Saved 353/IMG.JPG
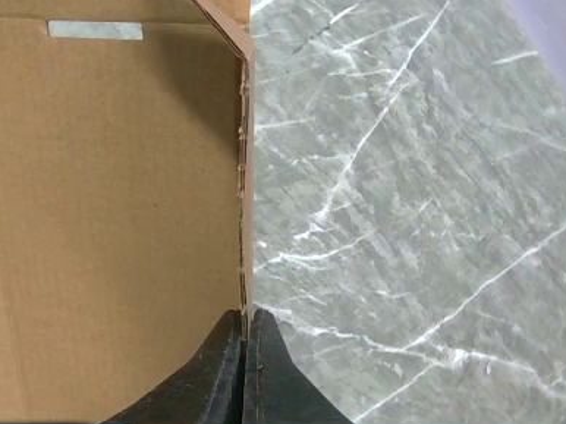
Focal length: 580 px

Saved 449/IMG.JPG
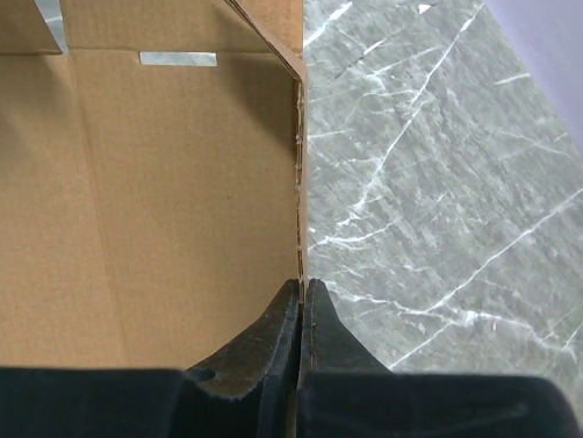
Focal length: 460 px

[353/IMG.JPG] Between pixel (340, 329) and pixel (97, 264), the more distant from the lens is pixel (340, 329).
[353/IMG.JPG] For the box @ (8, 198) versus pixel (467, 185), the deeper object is pixel (467, 185).
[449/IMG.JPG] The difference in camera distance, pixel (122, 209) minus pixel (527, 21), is -12.0 in.
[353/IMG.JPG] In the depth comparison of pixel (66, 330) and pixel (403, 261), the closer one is pixel (66, 330).
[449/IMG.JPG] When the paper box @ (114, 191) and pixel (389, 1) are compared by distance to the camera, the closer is the paper box @ (114, 191).
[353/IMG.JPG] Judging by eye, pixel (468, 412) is 15.2 in from the camera.
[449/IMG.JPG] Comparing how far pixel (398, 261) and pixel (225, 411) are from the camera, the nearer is pixel (225, 411).
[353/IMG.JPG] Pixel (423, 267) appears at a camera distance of 15.5 in.
